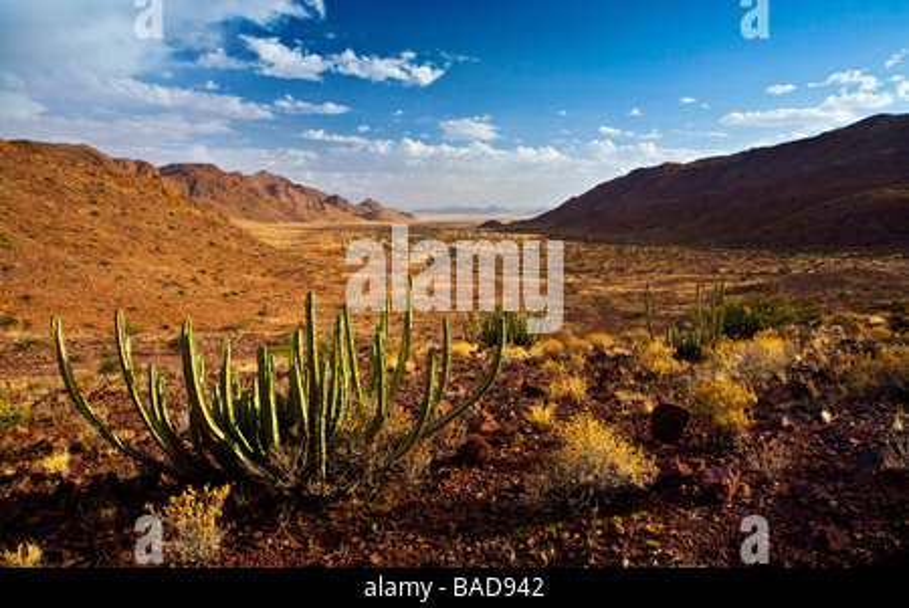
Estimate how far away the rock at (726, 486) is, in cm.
331.4
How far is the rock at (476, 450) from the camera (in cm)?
425.0
